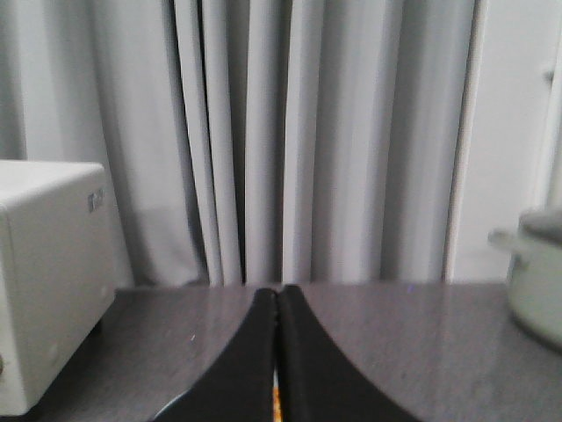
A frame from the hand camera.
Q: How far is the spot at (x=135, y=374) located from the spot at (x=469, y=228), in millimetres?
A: 536
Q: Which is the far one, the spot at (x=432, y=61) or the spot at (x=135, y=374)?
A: spot at (x=432, y=61)
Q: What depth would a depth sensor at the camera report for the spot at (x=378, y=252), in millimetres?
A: 706
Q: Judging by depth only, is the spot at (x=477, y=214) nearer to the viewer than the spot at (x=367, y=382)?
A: Nope
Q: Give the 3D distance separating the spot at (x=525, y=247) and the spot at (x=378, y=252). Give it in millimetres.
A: 226
